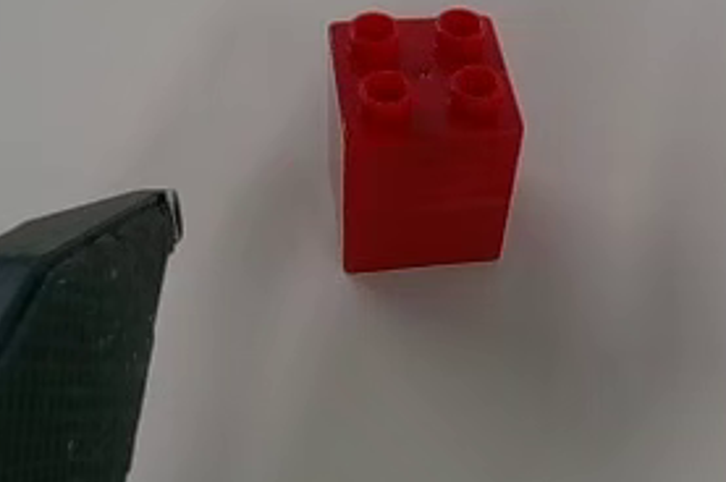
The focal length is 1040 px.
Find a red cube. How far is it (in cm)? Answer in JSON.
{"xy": [423, 140], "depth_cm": 17.4}
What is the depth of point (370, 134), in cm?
17.4
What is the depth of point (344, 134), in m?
0.175
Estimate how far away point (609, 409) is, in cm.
18.6
